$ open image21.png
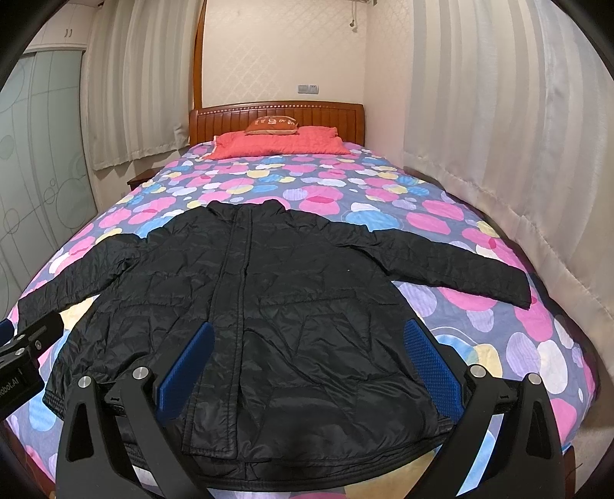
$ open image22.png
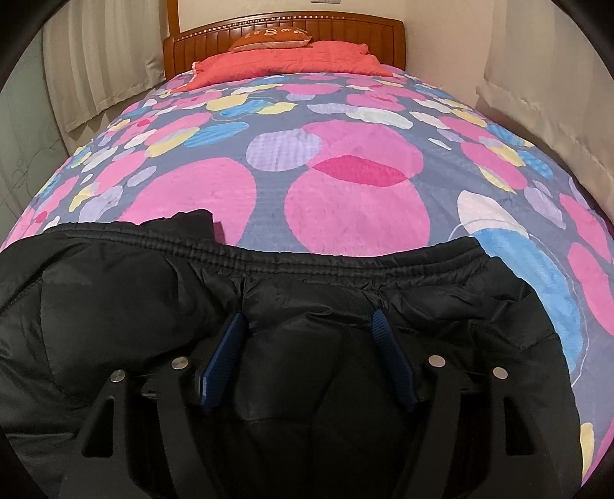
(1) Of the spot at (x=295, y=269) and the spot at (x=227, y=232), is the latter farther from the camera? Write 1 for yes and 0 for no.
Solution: 1
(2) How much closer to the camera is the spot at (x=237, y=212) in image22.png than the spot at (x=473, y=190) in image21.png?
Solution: 17.9 inches.
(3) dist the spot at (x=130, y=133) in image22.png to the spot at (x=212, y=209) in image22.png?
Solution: 20.8 inches.
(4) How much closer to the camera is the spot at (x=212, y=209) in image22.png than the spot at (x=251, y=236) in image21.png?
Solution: 11.3 inches.
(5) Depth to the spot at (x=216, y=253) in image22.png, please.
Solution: 5.3 inches.
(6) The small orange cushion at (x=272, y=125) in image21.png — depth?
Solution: 53.6 inches.
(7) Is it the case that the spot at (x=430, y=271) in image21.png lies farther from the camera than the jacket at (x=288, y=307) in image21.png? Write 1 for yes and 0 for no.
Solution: 1
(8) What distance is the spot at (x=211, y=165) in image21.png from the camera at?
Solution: 47.5 inches.
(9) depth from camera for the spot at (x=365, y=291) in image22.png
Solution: 5.1 inches.
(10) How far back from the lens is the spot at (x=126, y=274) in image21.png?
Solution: 13.2 inches.
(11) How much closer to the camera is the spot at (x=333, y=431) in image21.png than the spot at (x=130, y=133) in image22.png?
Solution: 9.2 inches.
